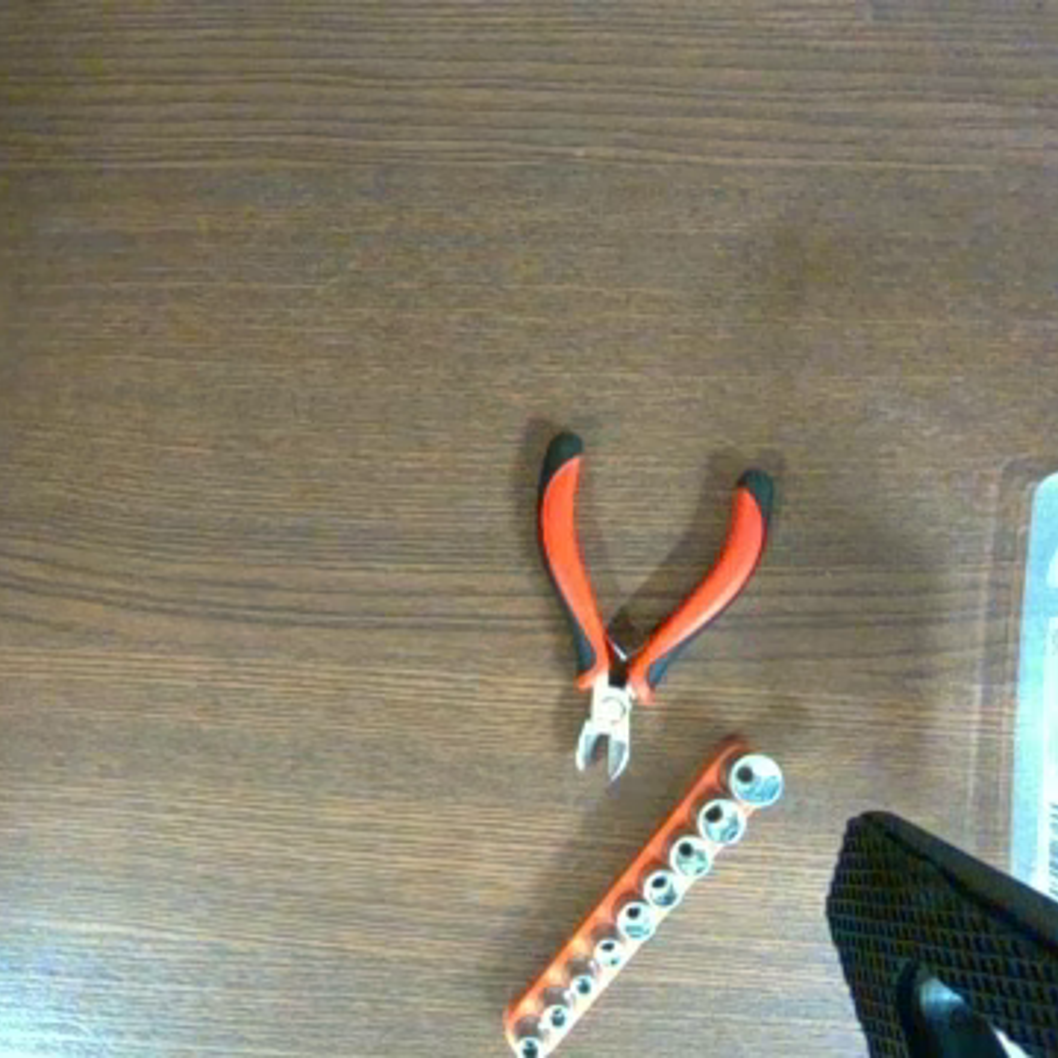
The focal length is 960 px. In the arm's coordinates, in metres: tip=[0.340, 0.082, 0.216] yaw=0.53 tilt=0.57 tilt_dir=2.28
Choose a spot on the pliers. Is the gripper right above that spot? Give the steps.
Pliers: pixel (624, 677)
Where the gripper would land: (460, 702)
Offset right in the picture ≈ 0.053 m
Offset up in the picture ≈ 0.009 m
Picture right, in the arm's axes = (cos(yaw), sin(yaw)) = (cos(0.53), sin(0.53)) = (0.863, 0.506)
Picture up, in the arm's axes = (-sin(yaw), cos(yaw)) = (-0.506, 0.863)
Move = offset right · picture right + offset up · picture up = 0.053 · (0.863, 0.506) + 0.009 · (-0.506, 0.863) = (0.041, 0.035) m
Target = tip + move = (0.340, 0.082) + (0.041, 0.035) = (0.381, 0.117) m
Length of the move = √(0.041² + 0.035²) = 0.054 m
Lined up (within 0.02 m)? 0.054 ≥ 0.02, so no
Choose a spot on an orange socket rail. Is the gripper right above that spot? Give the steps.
Orange socket rail: pixel (742, 780)
Where the gripper would land: (460, 702)
Offset right in the picture ≈ 0.089 m
Offset up in the picture ≈ -0.022 m
Picture right, in the arm's axes = (cos(yaw), sin(yaw)) = (cos(0.53), sin(0.53)) = (0.863, 0.506)
Picture up, in the arm's axes = (-sin(yaw), cos(yaw)) = (-0.506, 0.863)
Move = offset right · picture right + offset up · picture up = 0.089 · (0.863, 0.506) + (-0.022) · (-0.506, 0.863) = (0.088, 0.026) m
Target = tip + move = (0.340, 0.082) + (0.088, 0.026) = (0.428, 0.108) m
Length of the move = √(0.088² + 0.026²) = 0.092 m
Lined up (within 0.02 m)? 0.092 ≥ 0.02, so no
